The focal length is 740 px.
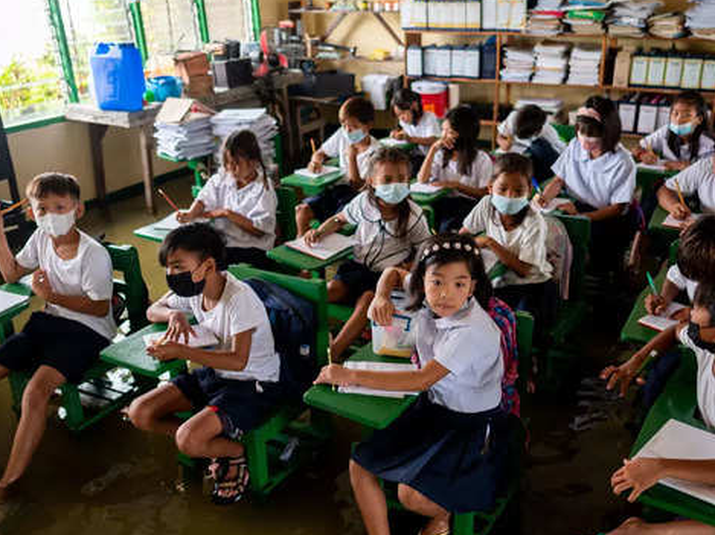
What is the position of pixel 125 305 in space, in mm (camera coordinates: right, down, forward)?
(-1008, 167, 3230)

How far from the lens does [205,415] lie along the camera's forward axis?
8.23 ft

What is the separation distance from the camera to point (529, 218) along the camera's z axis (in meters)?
3.12

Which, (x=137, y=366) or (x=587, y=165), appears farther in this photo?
(x=587, y=165)

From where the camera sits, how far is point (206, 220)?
376cm

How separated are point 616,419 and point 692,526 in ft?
4.08

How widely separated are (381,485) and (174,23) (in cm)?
536

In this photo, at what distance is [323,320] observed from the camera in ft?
8.76

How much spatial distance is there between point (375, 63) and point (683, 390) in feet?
20.2

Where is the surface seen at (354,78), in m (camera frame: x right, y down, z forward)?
(-0.03, -1.87, 7.39)

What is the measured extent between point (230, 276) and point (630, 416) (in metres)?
1.76

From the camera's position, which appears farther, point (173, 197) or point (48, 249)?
point (173, 197)

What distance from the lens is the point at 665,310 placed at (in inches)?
101

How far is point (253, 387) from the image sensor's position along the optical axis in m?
2.59

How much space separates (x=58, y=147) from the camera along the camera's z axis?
5.66 m

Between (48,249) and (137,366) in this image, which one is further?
(48,249)

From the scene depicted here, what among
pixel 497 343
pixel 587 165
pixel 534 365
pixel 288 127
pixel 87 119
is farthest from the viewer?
pixel 288 127

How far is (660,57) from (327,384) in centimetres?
498

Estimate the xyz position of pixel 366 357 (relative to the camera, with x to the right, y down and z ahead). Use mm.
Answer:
(30, 291, 2369)

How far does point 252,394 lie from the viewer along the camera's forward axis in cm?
257

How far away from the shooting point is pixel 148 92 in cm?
566

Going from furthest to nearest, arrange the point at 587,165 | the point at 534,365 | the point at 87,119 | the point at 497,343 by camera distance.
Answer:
1. the point at 87,119
2. the point at 587,165
3. the point at 534,365
4. the point at 497,343

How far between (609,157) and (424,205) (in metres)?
1.00
